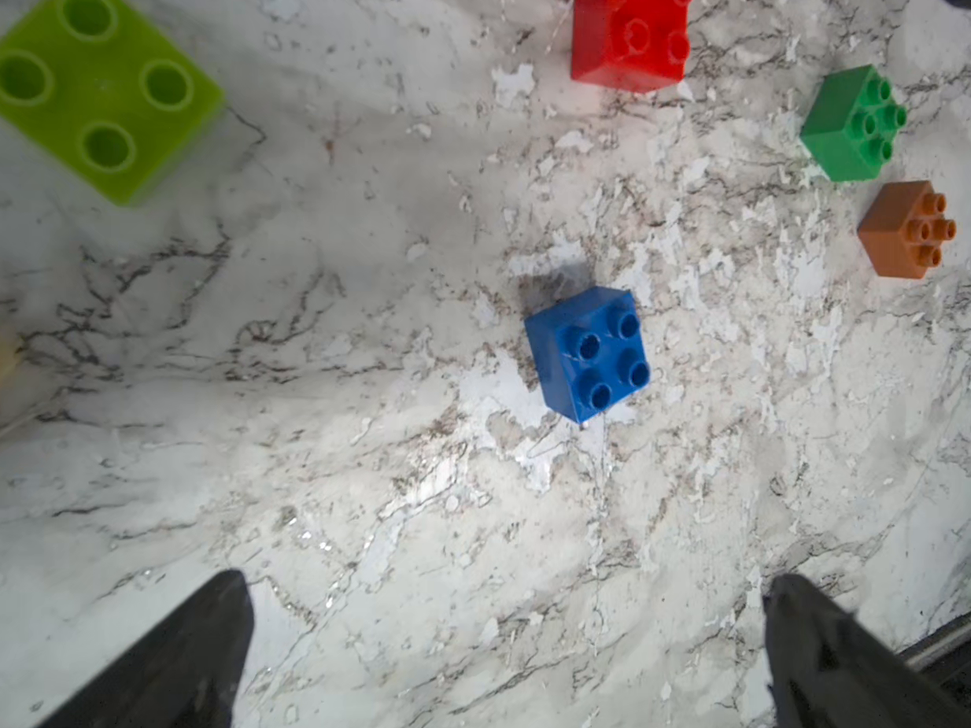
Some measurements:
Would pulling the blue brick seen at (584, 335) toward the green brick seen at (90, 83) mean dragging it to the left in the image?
Yes

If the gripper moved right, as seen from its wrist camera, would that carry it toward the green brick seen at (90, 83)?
No

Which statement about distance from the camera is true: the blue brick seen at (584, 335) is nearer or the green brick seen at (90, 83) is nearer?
The green brick is nearer

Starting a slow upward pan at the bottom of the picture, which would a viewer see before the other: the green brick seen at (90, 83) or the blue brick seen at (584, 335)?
The blue brick

